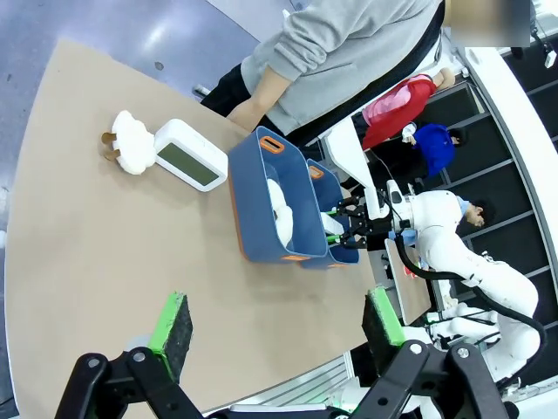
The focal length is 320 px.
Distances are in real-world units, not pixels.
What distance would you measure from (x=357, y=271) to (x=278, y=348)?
1.817ft

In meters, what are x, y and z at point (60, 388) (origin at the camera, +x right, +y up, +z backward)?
(-0.243, -0.195, -0.252)

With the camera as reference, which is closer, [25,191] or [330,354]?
[25,191]

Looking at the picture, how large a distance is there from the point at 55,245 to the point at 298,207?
561 millimetres

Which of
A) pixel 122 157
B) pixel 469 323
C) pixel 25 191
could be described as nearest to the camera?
pixel 25 191

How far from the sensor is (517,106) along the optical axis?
3023mm

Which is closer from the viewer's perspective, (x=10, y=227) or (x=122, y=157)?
(x=10, y=227)

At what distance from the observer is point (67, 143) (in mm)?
366

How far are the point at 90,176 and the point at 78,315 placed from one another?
19.0cm

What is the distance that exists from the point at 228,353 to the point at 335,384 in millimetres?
671

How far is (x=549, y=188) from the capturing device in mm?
2799

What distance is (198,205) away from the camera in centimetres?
55.0

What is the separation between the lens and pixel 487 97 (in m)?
3.272

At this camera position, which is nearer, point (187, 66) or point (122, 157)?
point (122, 157)

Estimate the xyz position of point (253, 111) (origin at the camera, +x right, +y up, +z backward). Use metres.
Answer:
(-0.065, 0.263, -0.779)

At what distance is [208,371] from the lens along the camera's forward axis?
43.8cm

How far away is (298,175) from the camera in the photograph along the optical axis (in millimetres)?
788

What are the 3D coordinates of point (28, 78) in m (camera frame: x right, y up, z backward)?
(-1.192, 0.643, -1.059)

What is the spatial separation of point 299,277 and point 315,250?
7.9 centimetres

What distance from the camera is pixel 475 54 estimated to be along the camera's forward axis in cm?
329.1

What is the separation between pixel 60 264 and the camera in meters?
0.313

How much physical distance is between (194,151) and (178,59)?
1956 millimetres

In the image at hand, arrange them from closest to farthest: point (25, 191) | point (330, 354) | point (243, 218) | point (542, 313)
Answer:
point (25, 191) → point (243, 218) → point (330, 354) → point (542, 313)
